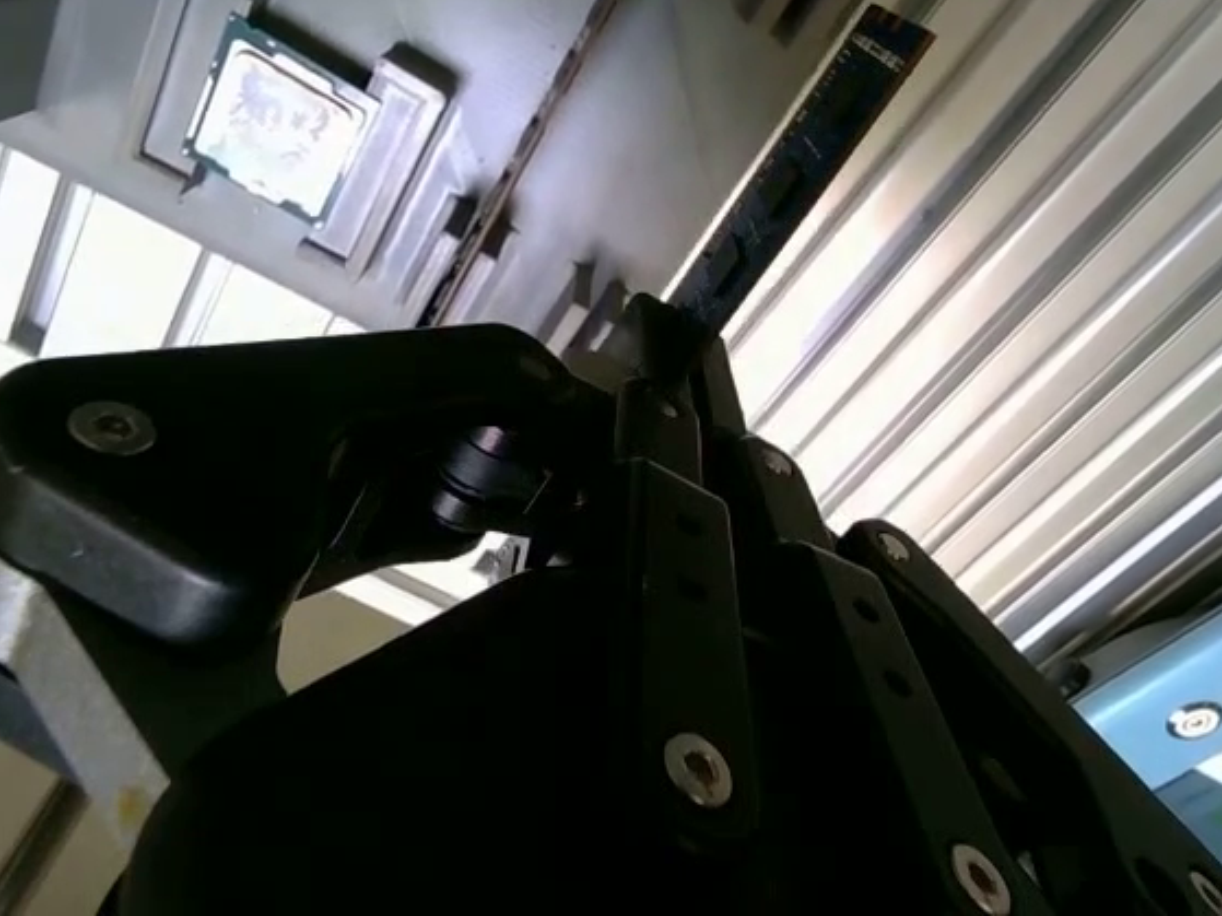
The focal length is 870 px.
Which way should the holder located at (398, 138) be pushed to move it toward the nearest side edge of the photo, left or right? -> Left
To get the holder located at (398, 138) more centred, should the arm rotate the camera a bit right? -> No
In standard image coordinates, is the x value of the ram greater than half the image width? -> Yes
